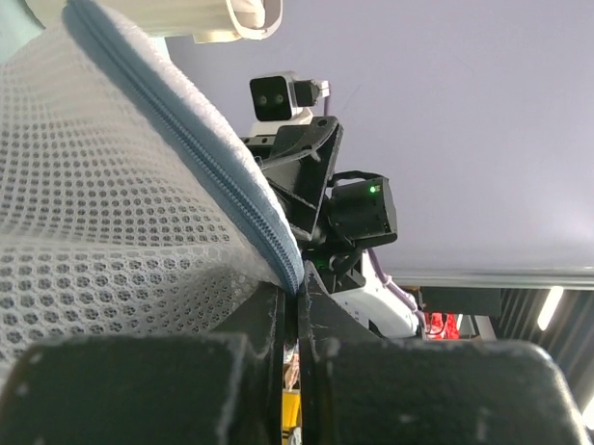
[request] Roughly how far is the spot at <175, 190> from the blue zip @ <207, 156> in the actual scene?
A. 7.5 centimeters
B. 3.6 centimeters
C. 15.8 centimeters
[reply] B
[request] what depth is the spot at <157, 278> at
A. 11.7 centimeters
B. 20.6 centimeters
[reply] A
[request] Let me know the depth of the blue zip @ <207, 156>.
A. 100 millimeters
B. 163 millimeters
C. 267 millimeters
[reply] A
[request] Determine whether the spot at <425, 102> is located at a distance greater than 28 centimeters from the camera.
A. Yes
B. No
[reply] A
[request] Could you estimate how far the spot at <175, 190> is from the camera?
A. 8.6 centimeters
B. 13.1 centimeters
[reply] B
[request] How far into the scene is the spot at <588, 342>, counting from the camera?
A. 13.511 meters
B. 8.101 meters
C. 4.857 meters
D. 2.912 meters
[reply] D
